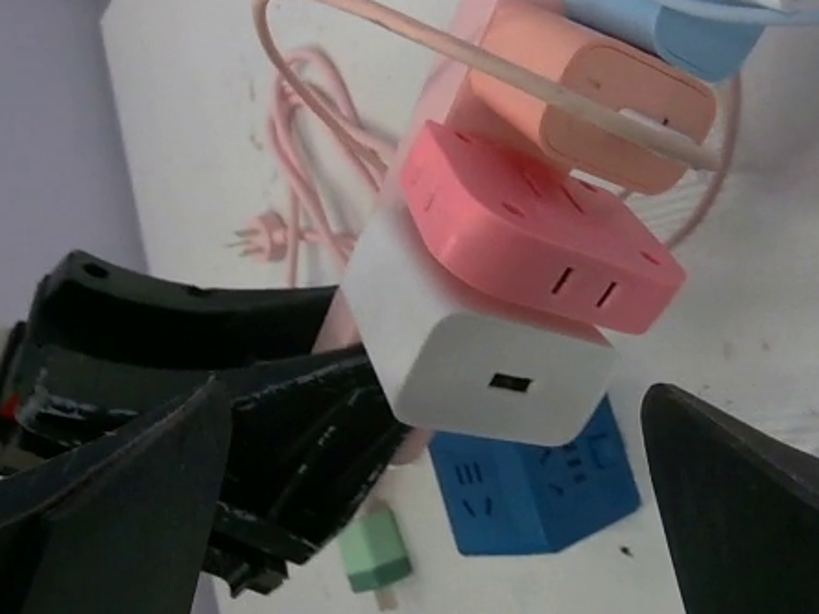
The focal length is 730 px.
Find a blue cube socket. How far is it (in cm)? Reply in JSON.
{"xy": [521, 498], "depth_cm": 28.1}
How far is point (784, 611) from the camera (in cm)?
8.9
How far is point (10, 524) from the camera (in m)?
0.08
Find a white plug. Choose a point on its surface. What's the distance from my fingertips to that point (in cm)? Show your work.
Where the fingertips would meet: pixel (435, 403), depth ~ 14.9 cm
White plug: pixel (471, 364), depth ~ 16.0 cm
Forward = object depth - fingertip depth = 16.0 - 14.9 = 1.1 cm
Right of the fingertips ~ 0.8 cm
Down from the fingertips ~ -0.7 cm
Total distance = sqrt(forward**2 + right**2 + down**2) = sqrt(1.1**2 + 0.8**2 + (-0.7)**2) = 1.5 cm
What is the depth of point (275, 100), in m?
0.49
